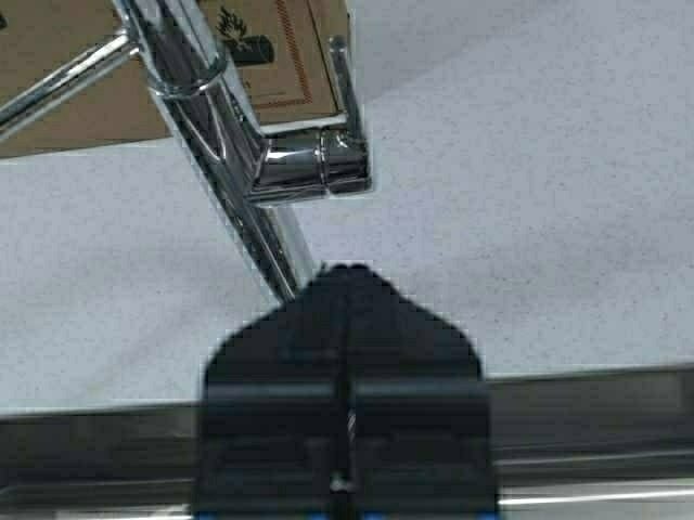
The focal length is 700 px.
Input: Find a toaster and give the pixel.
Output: can't see any toaster
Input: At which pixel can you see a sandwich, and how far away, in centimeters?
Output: not in frame
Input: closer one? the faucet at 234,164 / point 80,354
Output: the faucet at 234,164
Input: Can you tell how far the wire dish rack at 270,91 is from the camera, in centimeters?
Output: wire dish rack not visible
